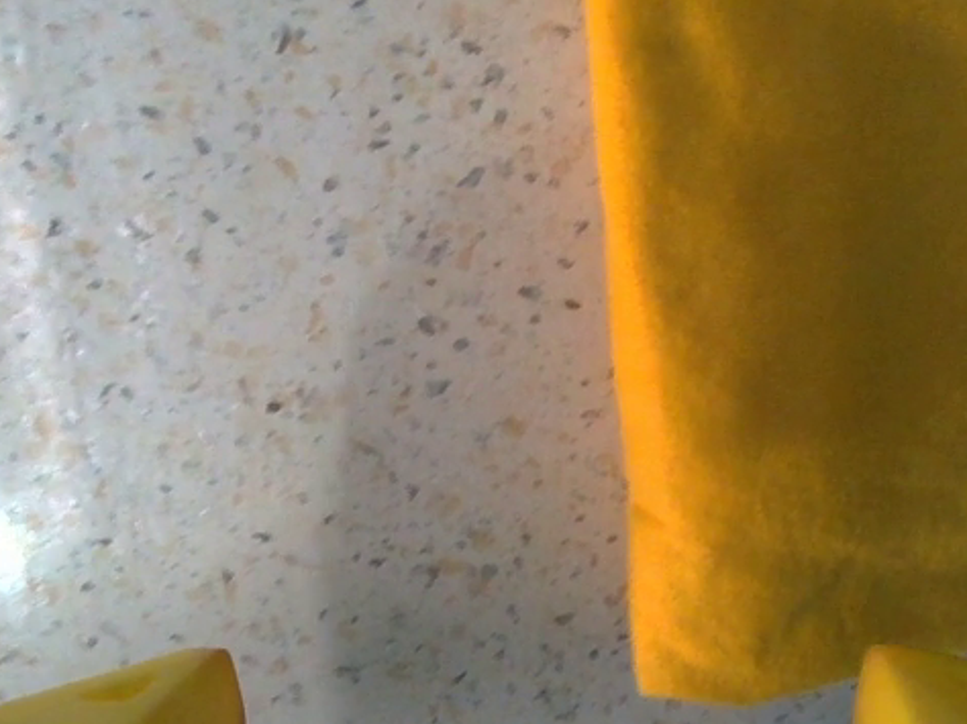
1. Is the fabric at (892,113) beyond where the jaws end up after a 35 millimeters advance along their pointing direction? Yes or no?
yes
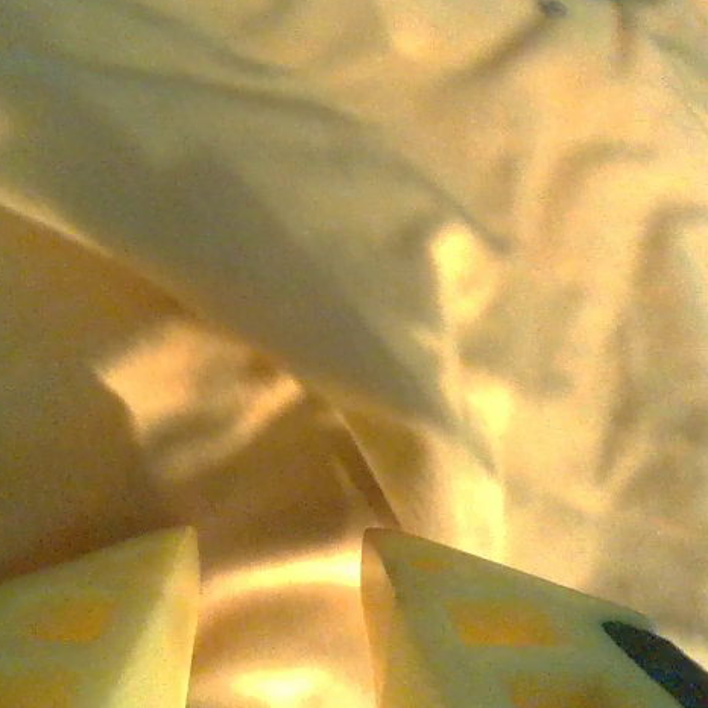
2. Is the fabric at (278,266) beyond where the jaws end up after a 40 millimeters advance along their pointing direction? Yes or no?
no
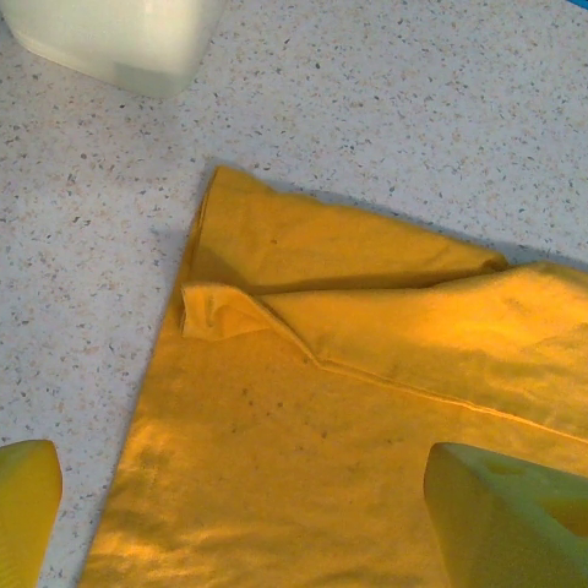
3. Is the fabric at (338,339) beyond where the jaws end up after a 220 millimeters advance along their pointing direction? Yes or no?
no
